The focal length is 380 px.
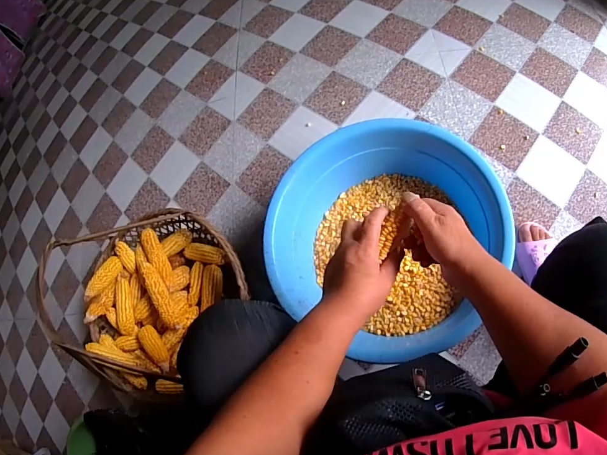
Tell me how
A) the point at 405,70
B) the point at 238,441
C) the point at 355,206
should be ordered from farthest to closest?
the point at 405,70 → the point at 355,206 → the point at 238,441

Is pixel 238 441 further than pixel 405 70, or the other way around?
pixel 405 70

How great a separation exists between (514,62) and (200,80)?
3.048ft

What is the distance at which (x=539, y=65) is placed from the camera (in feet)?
2.65

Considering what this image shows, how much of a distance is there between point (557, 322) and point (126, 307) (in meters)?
0.88

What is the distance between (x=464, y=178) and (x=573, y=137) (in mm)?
377

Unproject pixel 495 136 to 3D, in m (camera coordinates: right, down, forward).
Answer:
(0.447, -0.225, 0.805)

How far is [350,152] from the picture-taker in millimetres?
733

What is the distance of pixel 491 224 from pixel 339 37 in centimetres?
71.4

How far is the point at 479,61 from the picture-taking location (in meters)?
0.86

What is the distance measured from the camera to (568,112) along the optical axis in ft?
2.48

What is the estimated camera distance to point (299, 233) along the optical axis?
2.612 feet

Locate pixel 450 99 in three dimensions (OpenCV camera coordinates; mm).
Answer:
(359, -325, 864)

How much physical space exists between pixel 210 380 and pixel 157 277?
50.5cm

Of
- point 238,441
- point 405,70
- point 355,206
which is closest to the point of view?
point 238,441

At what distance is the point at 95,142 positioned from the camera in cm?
122.7

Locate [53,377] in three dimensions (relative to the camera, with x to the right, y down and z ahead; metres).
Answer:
(-0.849, 0.469, 0.998)

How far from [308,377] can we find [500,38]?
1.00m

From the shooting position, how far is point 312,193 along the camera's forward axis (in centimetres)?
78.7

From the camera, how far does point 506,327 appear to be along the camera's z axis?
0.32 meters

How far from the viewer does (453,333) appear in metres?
0.62

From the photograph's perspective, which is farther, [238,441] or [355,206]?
[355,206]
